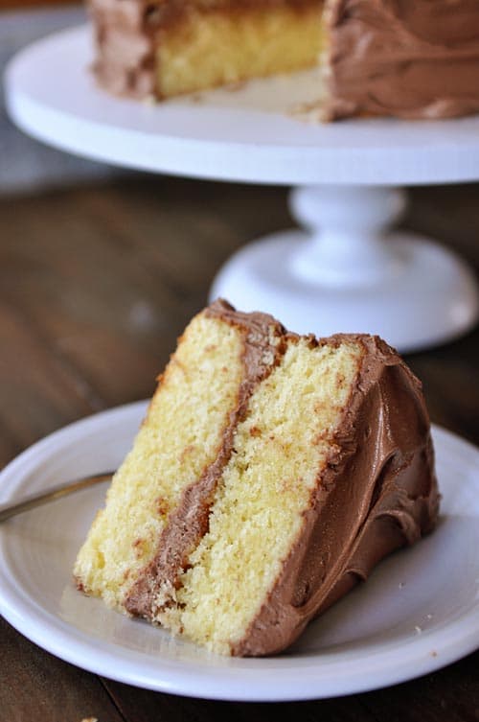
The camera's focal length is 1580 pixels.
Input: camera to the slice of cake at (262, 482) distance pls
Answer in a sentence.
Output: The distance between the camera and the slice of cake at (262, 482) comes out to 46.5 centimetres.
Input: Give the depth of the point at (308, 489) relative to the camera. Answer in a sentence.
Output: The estimated depth of the point at (308, 489) from the camera is 45.2 centimetres.
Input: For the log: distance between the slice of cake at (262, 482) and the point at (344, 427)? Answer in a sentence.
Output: As the crow flies, the slice of cake at (262, 482) to the point at (344, 427) is 3.0 centimetres.
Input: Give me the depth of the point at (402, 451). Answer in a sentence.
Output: The camera is separated from the point at (402, 451) by 46.6 centimetres.
